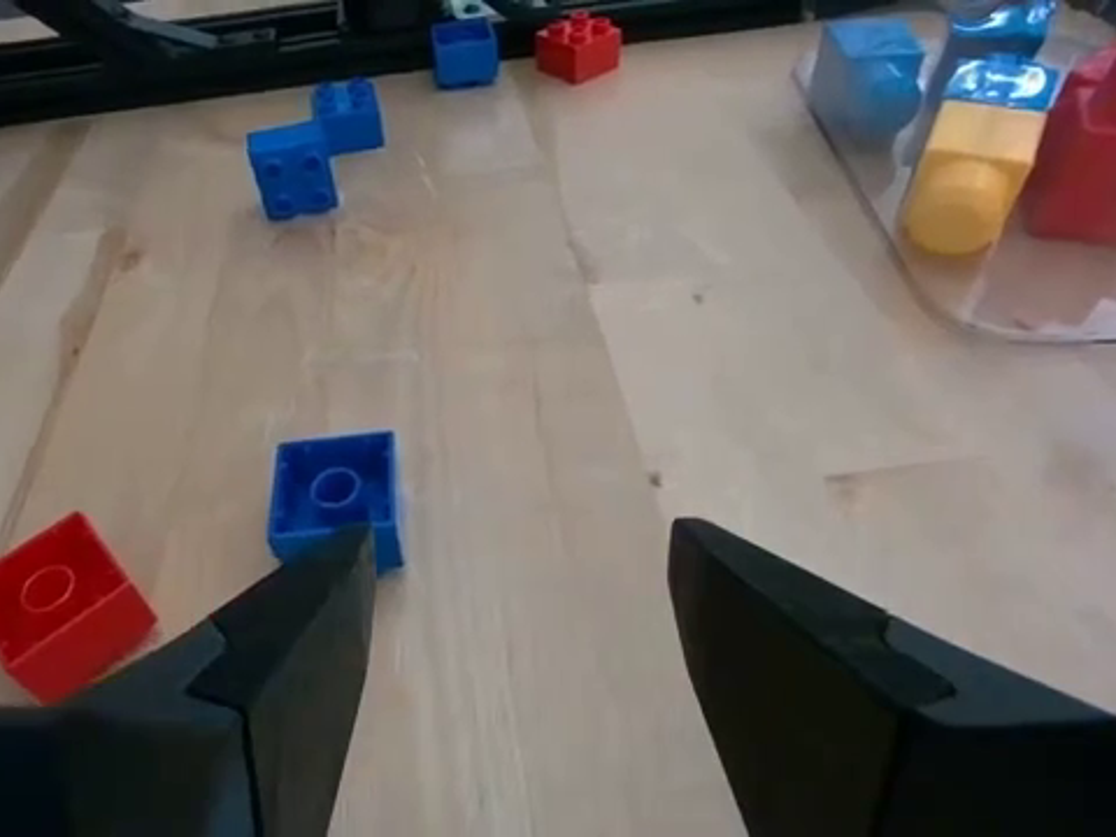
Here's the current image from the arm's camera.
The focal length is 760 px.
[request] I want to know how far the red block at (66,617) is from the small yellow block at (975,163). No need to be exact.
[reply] 0.31 metres.
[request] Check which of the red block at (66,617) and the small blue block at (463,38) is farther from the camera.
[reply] The small blue block.
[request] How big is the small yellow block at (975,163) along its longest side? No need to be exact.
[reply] 0.05 metres.
